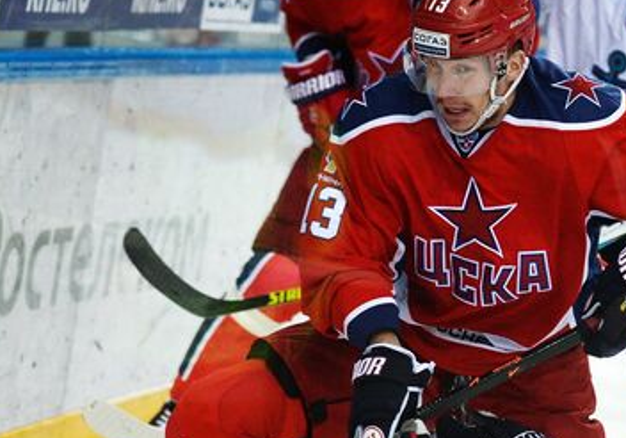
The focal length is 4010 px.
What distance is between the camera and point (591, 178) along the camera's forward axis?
559 centimetres

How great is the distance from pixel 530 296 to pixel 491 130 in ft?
1.06

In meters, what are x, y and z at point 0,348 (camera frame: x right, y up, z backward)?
(-0.60, -0.25, -7.68)

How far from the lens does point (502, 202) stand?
5.57 meters

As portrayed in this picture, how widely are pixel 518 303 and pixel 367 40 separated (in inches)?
92.7

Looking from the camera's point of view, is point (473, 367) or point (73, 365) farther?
point (73, 365)

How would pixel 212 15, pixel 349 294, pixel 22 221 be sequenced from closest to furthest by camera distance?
pixel 349 294
pixel 22 221
pixel 212 15

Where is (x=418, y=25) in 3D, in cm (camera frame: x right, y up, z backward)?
(14, 26, -540)

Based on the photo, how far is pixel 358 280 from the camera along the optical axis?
18.0ft

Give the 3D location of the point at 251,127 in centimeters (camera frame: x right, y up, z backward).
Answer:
(-15, 23, -987)

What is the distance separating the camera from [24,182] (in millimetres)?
7645

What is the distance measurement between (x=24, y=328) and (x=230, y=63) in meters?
1.80

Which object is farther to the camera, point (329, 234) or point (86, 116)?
point (86, 116)

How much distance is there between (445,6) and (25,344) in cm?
264

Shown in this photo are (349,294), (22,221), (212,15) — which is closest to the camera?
(349,294)

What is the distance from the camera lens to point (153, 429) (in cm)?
706

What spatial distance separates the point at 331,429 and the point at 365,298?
427mm

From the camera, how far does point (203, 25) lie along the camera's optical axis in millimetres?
9301

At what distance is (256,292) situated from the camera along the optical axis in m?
8.17

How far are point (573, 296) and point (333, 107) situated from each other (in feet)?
7.56

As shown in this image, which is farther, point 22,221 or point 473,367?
point 22,221

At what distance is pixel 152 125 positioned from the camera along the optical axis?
8672 millimetres

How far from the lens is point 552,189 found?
18.3 feet
